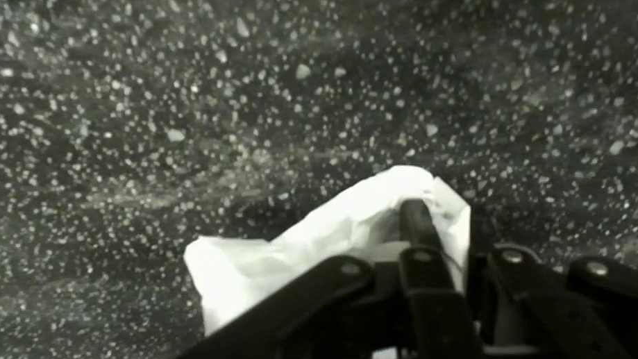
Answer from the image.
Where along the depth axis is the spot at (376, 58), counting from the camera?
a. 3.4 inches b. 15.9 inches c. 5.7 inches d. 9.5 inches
c

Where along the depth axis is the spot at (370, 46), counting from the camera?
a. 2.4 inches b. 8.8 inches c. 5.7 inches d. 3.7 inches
c

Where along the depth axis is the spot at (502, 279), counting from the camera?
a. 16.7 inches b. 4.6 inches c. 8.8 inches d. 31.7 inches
b

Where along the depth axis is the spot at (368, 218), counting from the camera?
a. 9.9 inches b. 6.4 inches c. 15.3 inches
b

